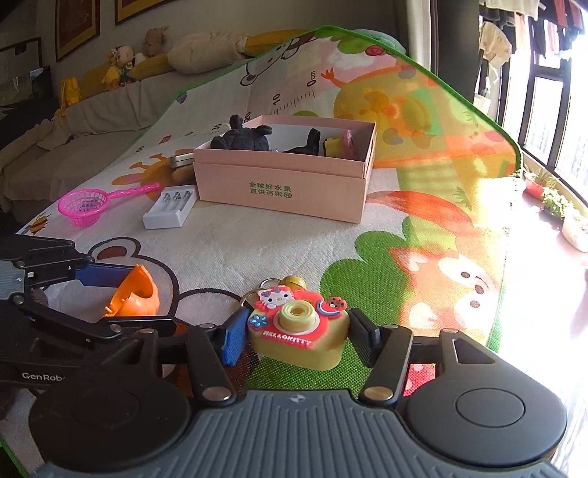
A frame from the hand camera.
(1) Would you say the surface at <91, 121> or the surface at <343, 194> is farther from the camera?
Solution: I think the surface at <91, 121>.
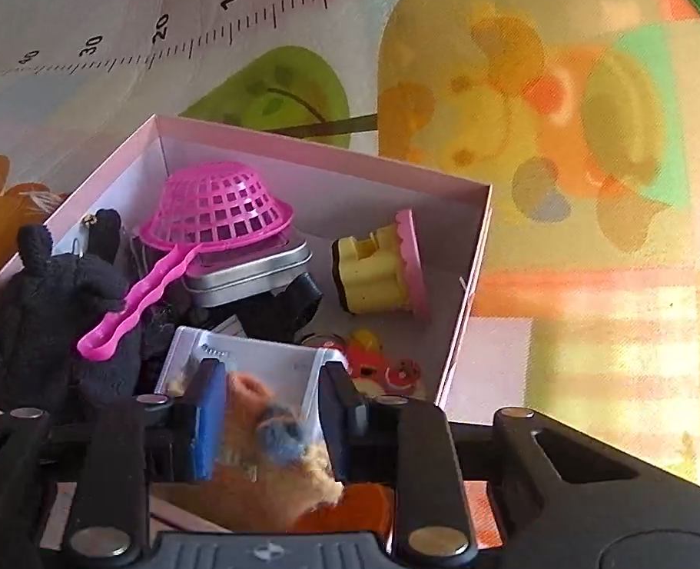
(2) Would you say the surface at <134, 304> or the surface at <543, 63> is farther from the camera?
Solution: I think the surface at <543, 63>.
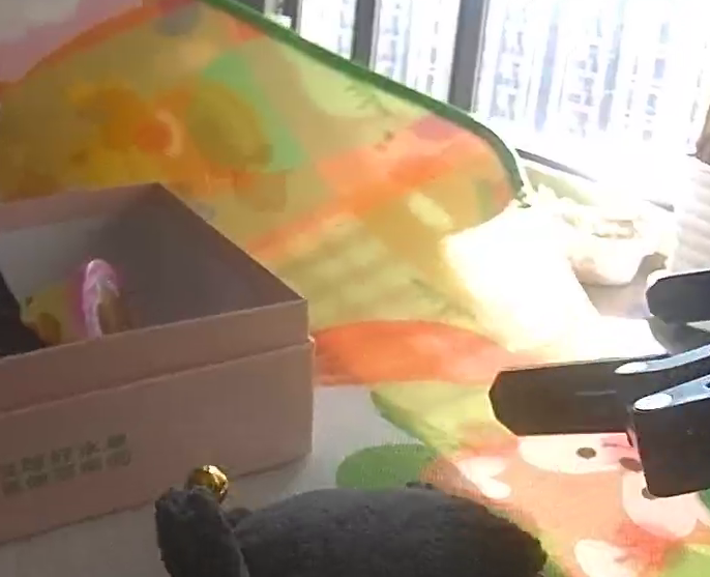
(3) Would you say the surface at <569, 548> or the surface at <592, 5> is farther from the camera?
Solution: I think the surface at <592, 5>.
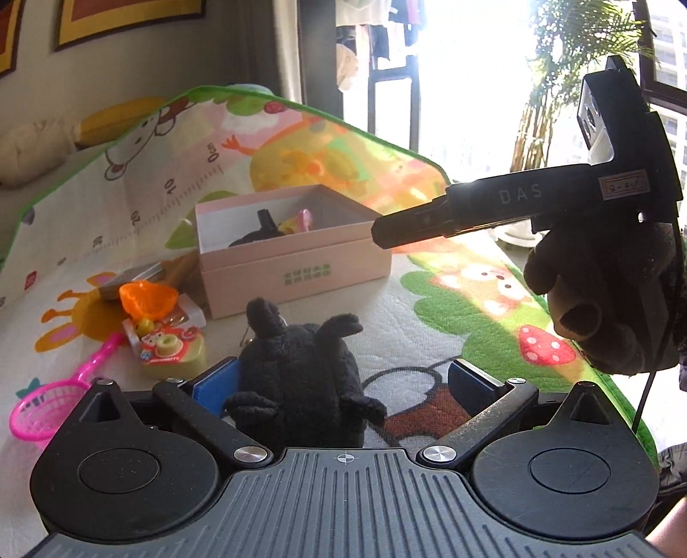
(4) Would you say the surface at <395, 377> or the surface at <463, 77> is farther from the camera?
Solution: I think the surface at <463, 77>.
